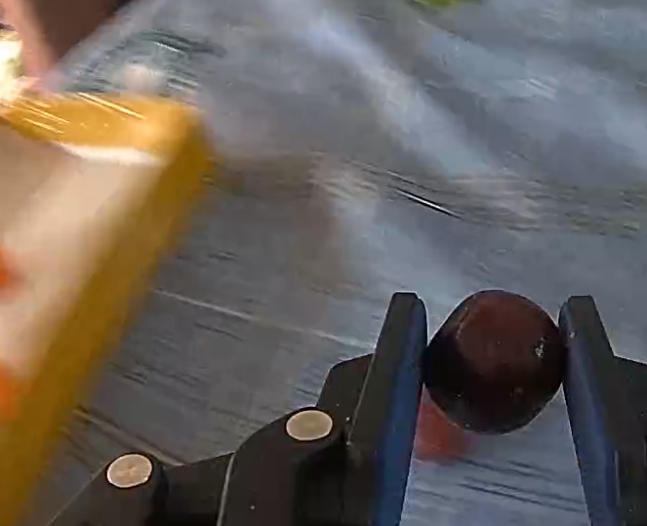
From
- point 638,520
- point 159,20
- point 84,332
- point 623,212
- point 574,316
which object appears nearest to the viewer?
point 638,520

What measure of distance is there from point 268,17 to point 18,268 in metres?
0.266

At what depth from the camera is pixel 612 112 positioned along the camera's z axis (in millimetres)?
252

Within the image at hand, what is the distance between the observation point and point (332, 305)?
0.244 meters

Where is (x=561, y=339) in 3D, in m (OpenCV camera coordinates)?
(0.044, 0.016, 0.108)

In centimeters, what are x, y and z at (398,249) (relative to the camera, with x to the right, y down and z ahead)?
(3.1, -0.6, 24.9)

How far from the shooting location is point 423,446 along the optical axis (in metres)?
0.186

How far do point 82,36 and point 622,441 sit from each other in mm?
1518

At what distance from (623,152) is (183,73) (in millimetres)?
309

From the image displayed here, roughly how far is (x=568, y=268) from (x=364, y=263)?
0.084 m

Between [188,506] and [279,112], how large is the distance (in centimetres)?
29.2

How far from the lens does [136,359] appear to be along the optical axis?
262 millimetres

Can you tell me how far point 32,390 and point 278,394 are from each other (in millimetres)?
103

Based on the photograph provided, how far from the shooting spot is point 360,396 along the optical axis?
0.301ft

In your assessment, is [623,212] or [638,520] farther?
[623,212]

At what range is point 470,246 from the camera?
237 mm

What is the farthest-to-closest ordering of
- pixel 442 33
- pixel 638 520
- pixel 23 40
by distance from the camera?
pixel 23 40, pixel 442 33, pixel 638 520

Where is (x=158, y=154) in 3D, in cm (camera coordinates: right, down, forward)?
(-8.3, -5.0, 28.6)

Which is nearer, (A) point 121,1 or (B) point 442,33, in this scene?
(B) point 442,33

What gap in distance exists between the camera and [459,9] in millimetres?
362

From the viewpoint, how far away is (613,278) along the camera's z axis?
204 mm

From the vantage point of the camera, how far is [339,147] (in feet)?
0.996

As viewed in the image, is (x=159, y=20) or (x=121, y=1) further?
(x=121, y=1)
